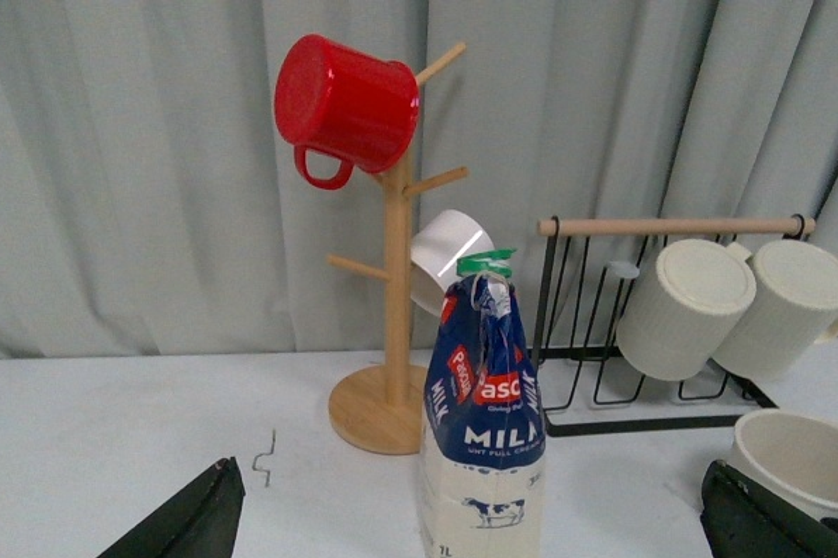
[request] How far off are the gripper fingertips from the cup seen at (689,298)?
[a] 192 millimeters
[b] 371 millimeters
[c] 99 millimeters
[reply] b
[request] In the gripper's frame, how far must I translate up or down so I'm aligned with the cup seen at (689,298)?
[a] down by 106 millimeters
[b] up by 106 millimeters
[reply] a
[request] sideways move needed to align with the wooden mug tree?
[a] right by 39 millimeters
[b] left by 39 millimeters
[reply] b
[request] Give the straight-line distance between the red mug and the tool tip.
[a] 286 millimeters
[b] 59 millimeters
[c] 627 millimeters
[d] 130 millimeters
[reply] a
